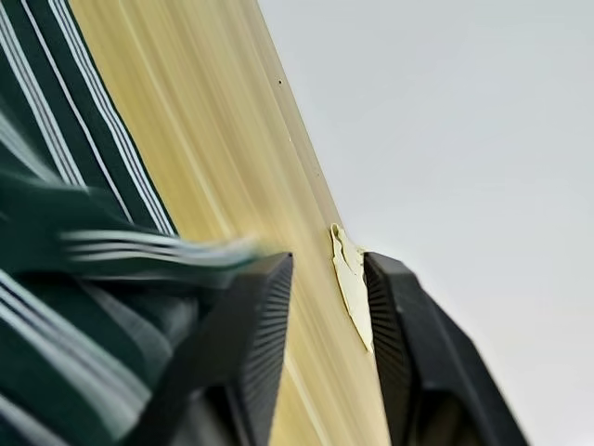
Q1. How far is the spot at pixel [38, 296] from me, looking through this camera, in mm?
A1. 109 mm

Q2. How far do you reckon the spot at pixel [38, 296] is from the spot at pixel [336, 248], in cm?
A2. 40.3 cm

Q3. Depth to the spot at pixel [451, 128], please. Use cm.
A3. 47.0 cm

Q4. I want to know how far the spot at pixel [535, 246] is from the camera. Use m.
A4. 0.497 m

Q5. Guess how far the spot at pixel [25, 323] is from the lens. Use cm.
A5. 10.5 cm

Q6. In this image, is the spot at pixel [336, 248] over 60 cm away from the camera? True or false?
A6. false

